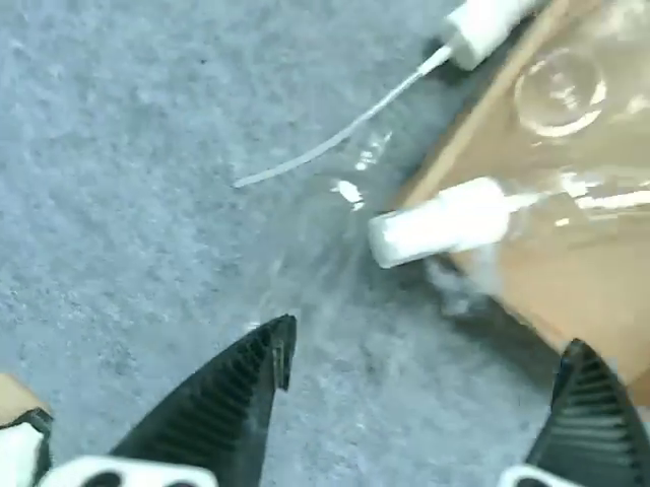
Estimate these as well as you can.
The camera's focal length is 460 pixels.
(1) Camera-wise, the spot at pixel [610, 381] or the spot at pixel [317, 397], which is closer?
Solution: the spot at pixel [610, 381]
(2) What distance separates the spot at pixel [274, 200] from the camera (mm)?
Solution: 202 mm
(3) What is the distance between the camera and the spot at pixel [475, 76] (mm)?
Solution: 194 mm
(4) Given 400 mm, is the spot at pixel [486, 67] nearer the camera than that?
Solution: yes
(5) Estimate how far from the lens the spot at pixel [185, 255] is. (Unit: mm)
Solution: 207 mm
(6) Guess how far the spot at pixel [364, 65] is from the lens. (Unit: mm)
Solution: 194 mm
